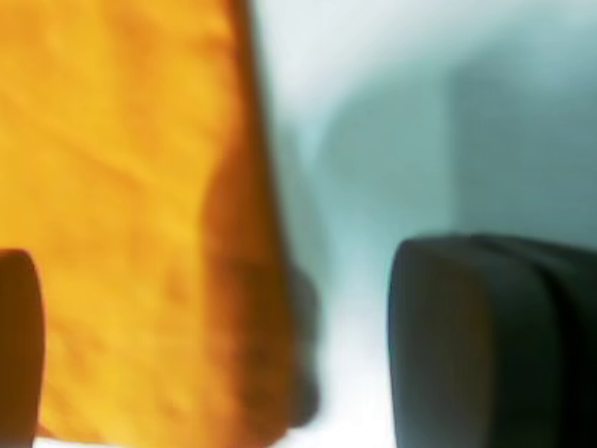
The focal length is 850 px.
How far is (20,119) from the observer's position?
14.9cm

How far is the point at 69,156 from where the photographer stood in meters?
0.145

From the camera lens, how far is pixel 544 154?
0.110 meters

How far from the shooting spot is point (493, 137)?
4.41 inches

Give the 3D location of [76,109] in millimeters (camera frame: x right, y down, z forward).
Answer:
(-37, -19, 143)

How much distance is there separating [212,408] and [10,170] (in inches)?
2.23

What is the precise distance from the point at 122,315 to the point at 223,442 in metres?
0.028

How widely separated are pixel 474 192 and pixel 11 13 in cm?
8.4

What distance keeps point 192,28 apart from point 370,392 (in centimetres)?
6.1

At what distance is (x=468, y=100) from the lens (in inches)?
4.44

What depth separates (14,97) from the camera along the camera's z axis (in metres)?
0.149

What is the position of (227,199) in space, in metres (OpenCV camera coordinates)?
(-0.011, -0.003, 0.132)

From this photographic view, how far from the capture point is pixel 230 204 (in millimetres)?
132

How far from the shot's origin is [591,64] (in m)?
0.106

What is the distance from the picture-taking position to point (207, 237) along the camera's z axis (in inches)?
5.31

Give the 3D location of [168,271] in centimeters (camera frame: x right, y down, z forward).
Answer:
(-2.2, 0.8, 14.0)
